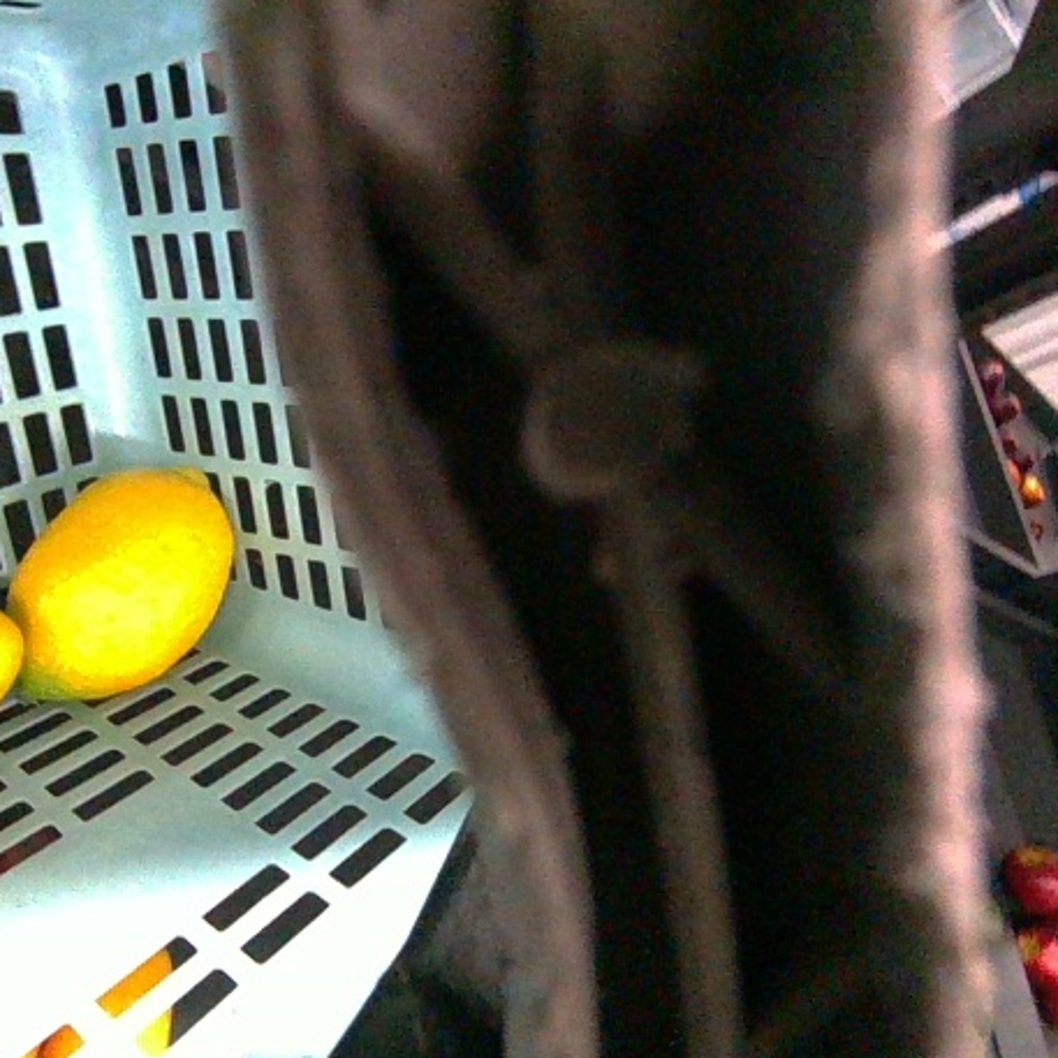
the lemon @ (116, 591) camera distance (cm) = 28.0
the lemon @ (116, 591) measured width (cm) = 6.7
